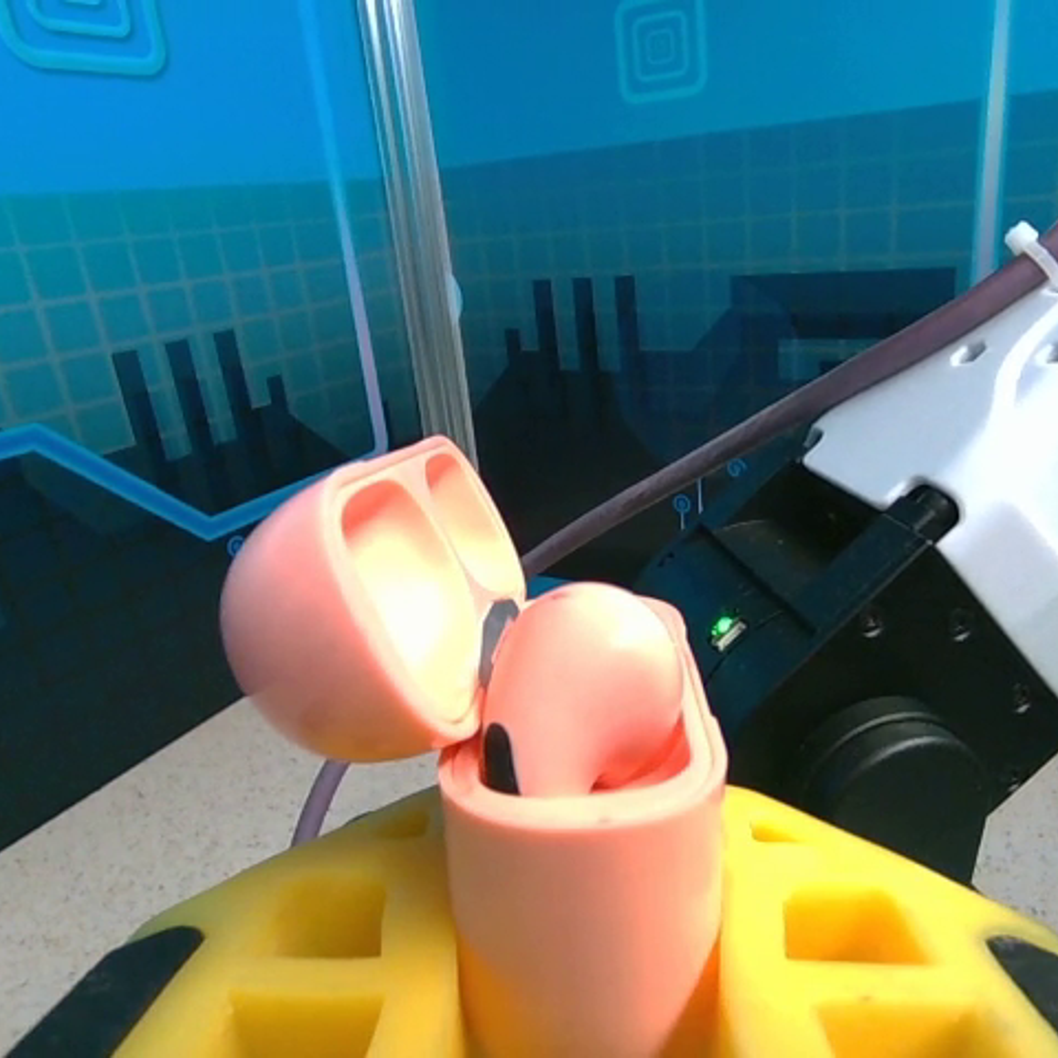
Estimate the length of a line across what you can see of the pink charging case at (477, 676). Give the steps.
Physical size ≈ 4.6 cm
Opposite edges: (342, 470), (696, 1012)
Size in the image = √((696 − 342)² + (1012 − 470)²) = 647 px
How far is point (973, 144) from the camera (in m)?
0.588
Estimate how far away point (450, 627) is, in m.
0.073
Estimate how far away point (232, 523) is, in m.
0.700
